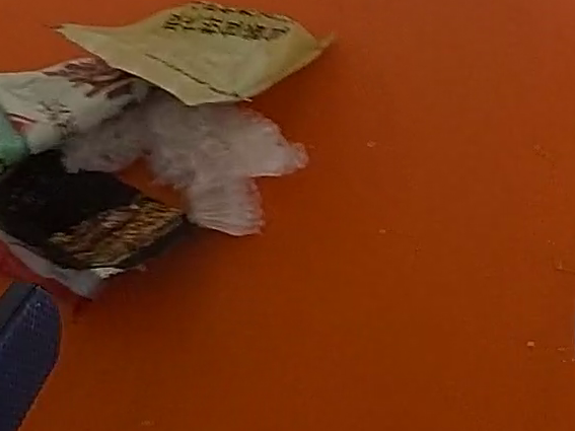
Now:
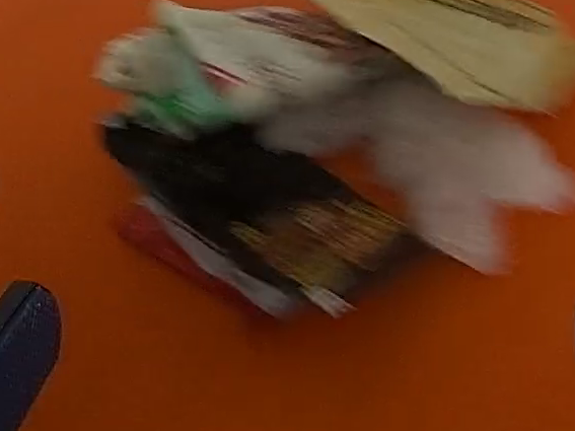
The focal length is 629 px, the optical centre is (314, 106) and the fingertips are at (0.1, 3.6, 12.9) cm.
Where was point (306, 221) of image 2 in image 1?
[109, 223]
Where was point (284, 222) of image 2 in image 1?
[93, 227]
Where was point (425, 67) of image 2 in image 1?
[165, 84]
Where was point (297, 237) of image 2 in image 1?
[101, 236]
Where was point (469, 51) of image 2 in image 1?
[211, 64]
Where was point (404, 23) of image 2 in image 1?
[159, 53]
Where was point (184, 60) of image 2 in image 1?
out of view
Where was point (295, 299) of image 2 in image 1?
[100, 281]
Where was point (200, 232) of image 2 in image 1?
[28, 244]
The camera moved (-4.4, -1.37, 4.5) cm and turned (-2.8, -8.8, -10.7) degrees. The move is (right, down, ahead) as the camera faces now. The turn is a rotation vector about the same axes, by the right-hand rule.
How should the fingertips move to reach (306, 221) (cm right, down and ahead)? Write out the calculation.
Match in image 1: (109, 223)
Lens distortion: too large to triangulate
Depth by eye ≈ 16.8 cm
Right of the camera = (x - centre x) * depth / focal length = (306 - 314) * 16.8 / 629 = -0.2 cm
Down from the camera = (y - centre y) * depth / focal length = (221 - 106) * 16.8 / 629 = 3.1 cm
Offset = (right, down, depth) - fingertips = (-0.2, 3.1, 16.8) - (0.1, 3.6, 12.9) = (-0.3, -0.5, 3.9) cm
Between the fingers? no
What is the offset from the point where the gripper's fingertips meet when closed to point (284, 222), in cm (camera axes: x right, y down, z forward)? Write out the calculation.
Match in image 1: (93, 227)
Lens distortion: too large to triangulate
Depth by eye ≈ 16.8 cm
Right of the camera = (x - centre x) * depth / focal length = (284 - 314) * 16.8 / 629 = -0.8 cm
Down from the camera = (y - centre y) * depth / focal length = (222 - 106) * 16.8 / 629 = 3.1 cm
Offset = (right, down, depth) - fingertips = (-0.8, 3.1, 16.8) - (0.1, 3.6, 12.9) = (-0.9, -0.5, 3.9) cm
Between the fingers? no
